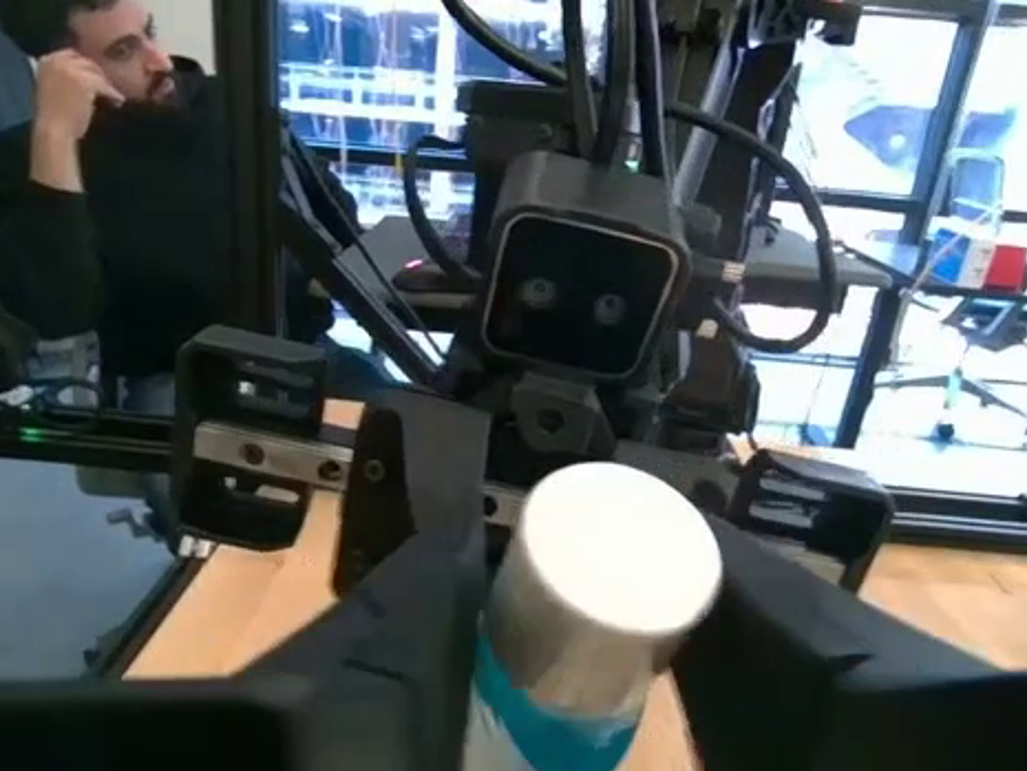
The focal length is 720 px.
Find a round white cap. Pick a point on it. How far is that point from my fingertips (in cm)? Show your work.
Where the fingertips would meet: pixel (575, 519), depth ~ 10.9 cm
Round white cap: pixel (615, 562), depth ~ 8.0 cm
Ahead = object depth - fingertip depth = 8.0 - 10.9 = -2.9 cm
Right of the fingertips ~ 0.2 cm
Down from the fingertips ~ 0.0 cm
Distance = sqrt(ahead**2 + right**2 + down**2) = sqrt((-2.9)**2 + 0.2**2 + 0.0**2) = 2.9 cm
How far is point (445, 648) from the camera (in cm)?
7.1
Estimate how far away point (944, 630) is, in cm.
49.0
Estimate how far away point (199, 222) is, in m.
1.037
